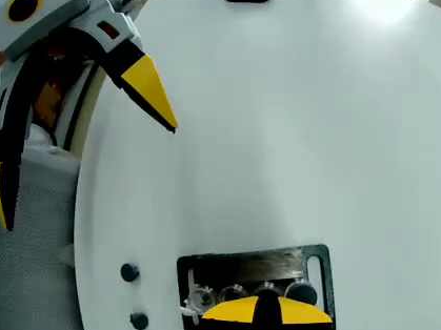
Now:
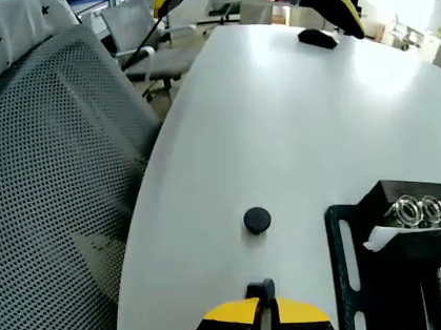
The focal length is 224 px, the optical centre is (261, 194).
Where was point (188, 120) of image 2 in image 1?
[93, 164]
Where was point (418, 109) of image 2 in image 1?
[361, 78]
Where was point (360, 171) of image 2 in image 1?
[224, 209]
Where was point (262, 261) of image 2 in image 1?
[139, 297]
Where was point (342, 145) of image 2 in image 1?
[213, 174]
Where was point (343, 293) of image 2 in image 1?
[187, 329]
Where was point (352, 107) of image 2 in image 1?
[247, 104]
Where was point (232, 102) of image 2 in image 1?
[124, 133]
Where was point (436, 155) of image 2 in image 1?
[361, 157]
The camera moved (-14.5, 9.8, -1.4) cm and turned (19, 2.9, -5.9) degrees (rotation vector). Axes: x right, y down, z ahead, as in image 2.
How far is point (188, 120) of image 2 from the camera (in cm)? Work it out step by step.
Same point in image 1: (93, 164)
Lens distortion: too large to triangulate
Depth ≈ 23.5 cm
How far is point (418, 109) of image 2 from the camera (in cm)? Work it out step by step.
Same point in image 1: (361, 78)
Lens distortion: too large to triangulate
Depth ≈ 29.9 cm
